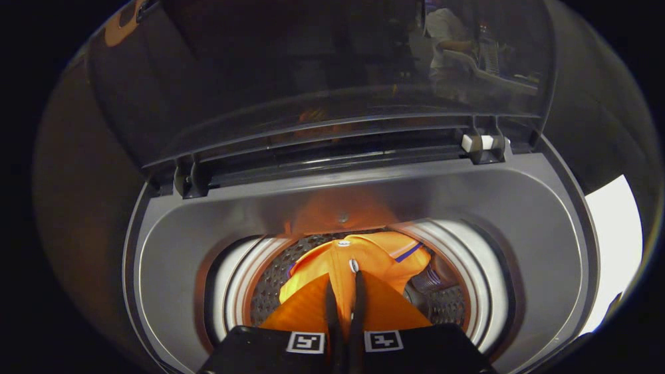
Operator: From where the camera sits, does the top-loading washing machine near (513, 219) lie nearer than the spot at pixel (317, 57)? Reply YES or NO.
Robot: NO
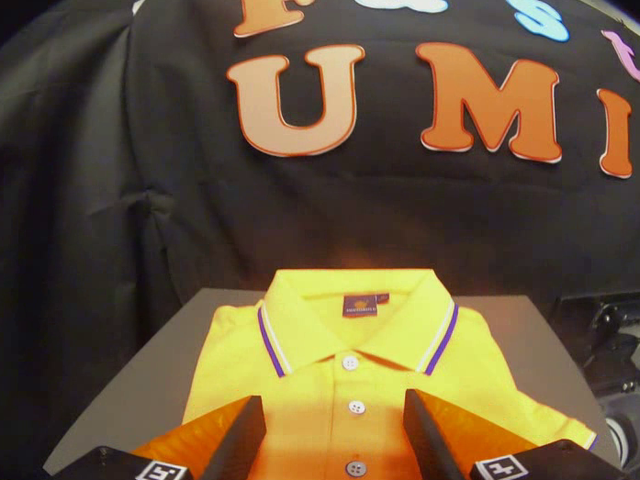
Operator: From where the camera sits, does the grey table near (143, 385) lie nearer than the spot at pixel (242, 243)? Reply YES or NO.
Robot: YES
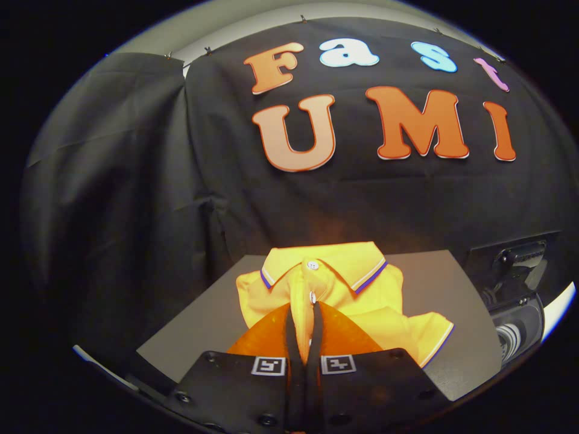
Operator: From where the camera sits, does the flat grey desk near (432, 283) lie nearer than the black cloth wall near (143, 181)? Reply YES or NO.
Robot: YES
